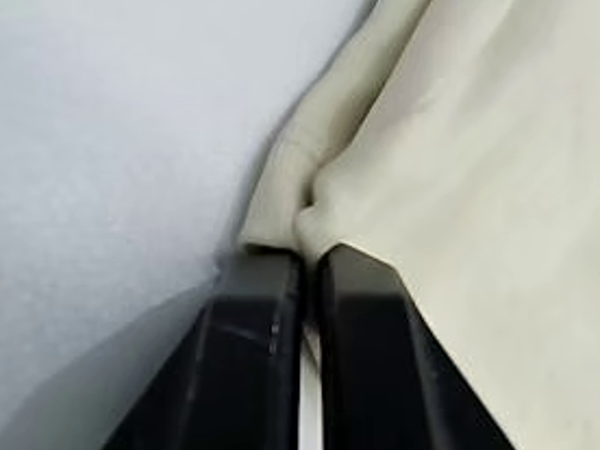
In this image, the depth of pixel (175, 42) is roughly 97 millimetres.
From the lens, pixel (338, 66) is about 112 millimetres away.
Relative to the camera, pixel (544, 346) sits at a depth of 130 millimetres.
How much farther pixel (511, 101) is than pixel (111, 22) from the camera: 40 millimetres.
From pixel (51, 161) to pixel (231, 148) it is 26 millimetres.
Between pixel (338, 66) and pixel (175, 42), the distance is 29 millimetres.
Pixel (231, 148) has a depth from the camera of 99 millimetres.
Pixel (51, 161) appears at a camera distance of 83 millimetres.
